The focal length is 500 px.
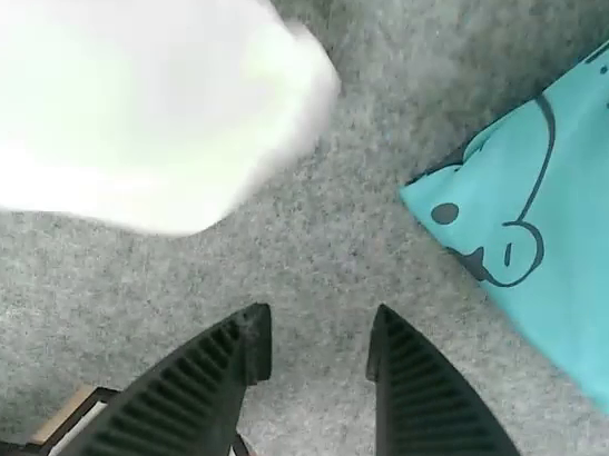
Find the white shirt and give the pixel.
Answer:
[126, 105]

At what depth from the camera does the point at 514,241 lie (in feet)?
0.669

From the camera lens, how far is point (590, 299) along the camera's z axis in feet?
0.680

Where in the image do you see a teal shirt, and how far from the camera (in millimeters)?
[561,250], 204 millimeters

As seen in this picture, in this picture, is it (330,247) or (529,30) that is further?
(330,247)

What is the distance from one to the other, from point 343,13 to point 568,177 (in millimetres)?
105

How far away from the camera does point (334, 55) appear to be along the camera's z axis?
0.191 m

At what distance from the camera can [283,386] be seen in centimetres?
25.5

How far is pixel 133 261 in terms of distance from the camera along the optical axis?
0.748 ft

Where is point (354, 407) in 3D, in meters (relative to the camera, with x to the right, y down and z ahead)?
(0.026, 0.094, 0.261)

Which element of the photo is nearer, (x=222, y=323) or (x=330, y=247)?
(x=222, y=323)

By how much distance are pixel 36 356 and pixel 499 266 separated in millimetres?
224

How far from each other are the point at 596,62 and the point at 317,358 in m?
0.171

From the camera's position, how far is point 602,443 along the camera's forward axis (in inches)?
10.60

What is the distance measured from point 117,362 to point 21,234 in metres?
0.076

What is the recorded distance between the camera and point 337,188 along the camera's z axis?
8.37 inches

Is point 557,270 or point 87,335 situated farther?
point 87,335

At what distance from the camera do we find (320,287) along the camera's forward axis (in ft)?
0.762

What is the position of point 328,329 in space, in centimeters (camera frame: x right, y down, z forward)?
(1.2, 4.9, 24.2)
